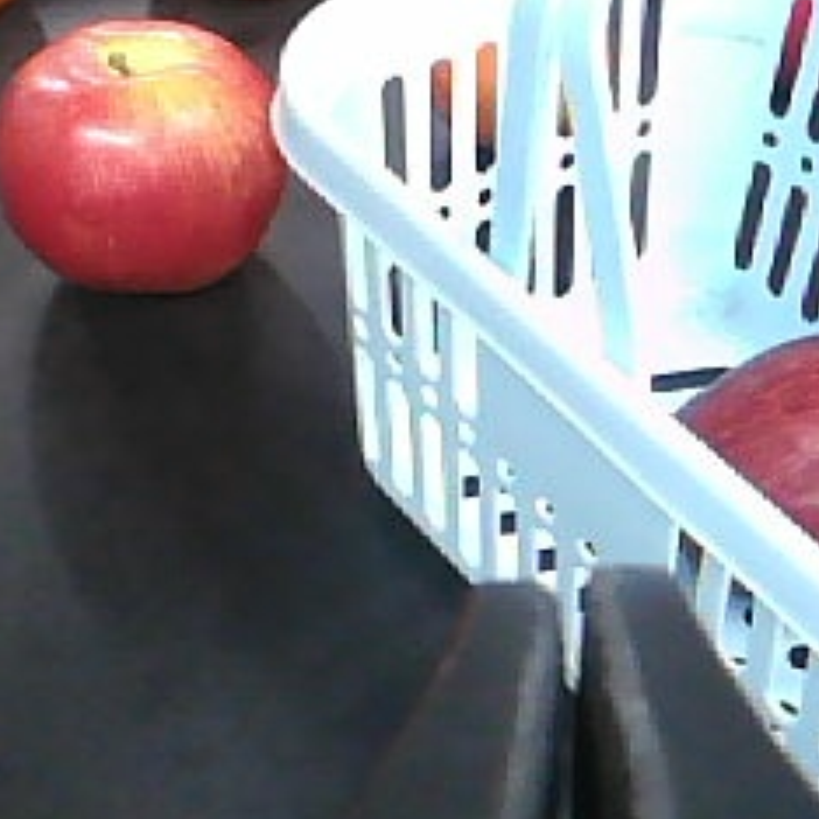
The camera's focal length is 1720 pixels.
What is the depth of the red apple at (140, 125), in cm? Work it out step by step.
Actual span ~ 9.0 cm
Edges: (140, 22), (140, 292)
Apparent span = 292 - 22 = 270 px
Distance = focal length * actual span / apparent span = 1720 * 9.0 / 270 = 57.3 cm
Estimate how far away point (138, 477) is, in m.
0.531
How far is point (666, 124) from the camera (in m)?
0.564
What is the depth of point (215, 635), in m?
0.487
